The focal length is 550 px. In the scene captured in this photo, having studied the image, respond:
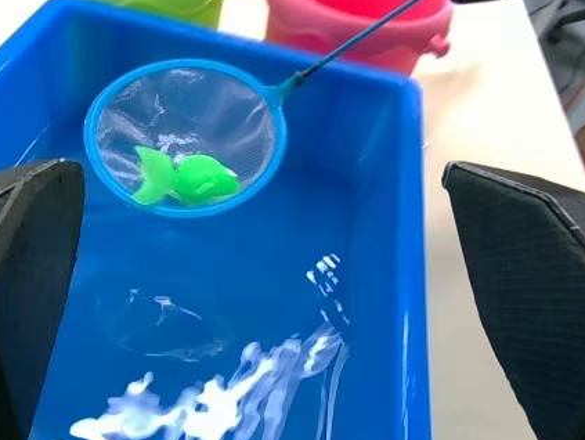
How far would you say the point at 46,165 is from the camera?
8.1 cm

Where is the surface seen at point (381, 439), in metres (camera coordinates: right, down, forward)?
(0.026, 0.066, 0.167)

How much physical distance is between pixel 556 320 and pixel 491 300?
1.6cm

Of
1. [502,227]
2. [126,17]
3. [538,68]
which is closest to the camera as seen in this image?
[502,227]

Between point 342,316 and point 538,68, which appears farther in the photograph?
point 538,68

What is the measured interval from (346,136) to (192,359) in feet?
0.450

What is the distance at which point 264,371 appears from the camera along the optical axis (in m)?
0.219

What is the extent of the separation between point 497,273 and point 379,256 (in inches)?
5.39

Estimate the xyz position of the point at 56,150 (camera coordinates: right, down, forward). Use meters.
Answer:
(-0.128, -0.038, 0.280)

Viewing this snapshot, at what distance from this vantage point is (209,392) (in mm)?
209

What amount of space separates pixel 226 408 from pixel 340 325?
0.062 m

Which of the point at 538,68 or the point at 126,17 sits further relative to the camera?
the point at 538,68

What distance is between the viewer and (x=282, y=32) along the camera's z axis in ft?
0.952

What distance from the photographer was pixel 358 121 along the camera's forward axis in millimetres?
275

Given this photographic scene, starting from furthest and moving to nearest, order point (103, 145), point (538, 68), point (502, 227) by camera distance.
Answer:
point (538, 68), point (103, 145), point (502, 227)

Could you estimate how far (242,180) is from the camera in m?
0.198

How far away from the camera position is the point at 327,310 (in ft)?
0.801

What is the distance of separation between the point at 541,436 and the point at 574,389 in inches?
0.39

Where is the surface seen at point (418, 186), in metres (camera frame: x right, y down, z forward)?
(0.050, -0.014, 0.224)

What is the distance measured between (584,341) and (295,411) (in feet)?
0.517

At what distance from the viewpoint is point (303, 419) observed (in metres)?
0.209

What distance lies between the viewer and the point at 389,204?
0.231 m

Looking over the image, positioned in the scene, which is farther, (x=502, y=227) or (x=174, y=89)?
(x=174, y=89)
